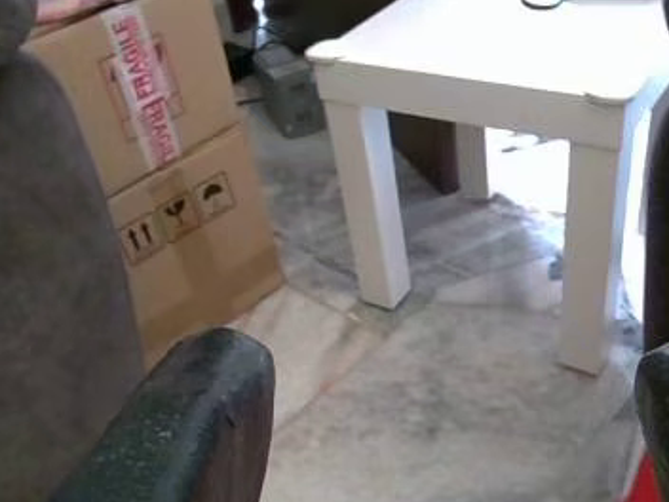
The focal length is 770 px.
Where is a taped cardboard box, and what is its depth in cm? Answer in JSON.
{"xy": [139, 67], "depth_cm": 81.5}
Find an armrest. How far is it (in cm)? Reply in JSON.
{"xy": [170, 501], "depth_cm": 6.3}
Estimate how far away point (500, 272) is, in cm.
105.0
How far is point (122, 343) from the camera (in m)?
0.672
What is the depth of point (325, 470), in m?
0.839
